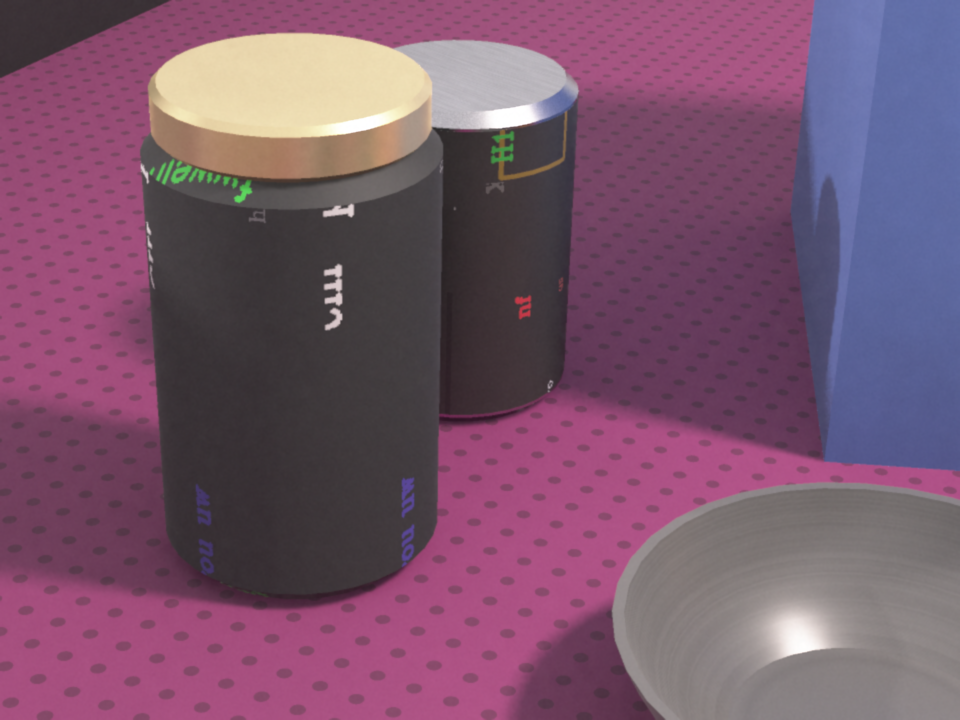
Q1. How far does the camera sit from the spot at (923, 201)? [cm]
A1. around 55.8 centimetres

Q2. the camera and the spot at (449, 445) less than 100 centimetres apart? Return a boolean.
A2. true

Q3. For this photo, is the jar seen at (295, 309) or the spot at (583, 192) closer to the camera?
A3. the jar seen at (295, 309)

Q4. what depth is the spot at (213, 539) at
[cm]
A4. around 52.3 centimetres

